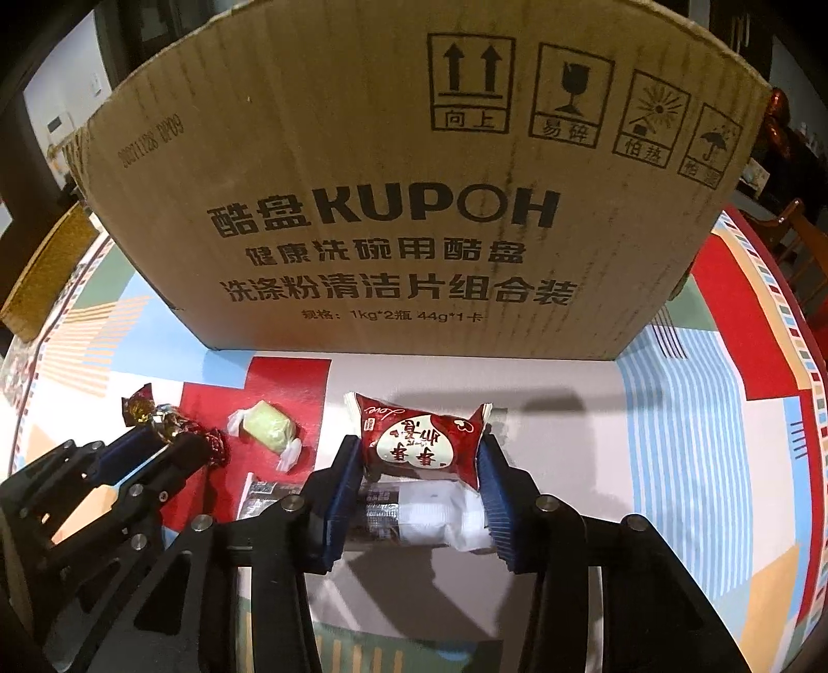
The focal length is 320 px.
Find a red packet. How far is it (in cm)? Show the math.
Location: (403, 442)
Opposite edges: (361, 436), (477, 446)
Size in pixels = sqrt((477 - 361)**2 + (446 - 436)**2) = 116 px
Physical size ~ 4.2 cm
Distance = focal length * physical size / size in pixels = 320 * 4.2 / 116 = 11.6 cm
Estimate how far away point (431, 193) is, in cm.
7.2
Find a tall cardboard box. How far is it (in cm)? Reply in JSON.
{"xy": [366, 176], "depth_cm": 6.8}
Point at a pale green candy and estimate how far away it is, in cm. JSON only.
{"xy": [263, 421], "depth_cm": 13.1}
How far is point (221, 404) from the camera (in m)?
0.144
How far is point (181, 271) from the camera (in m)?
0.099
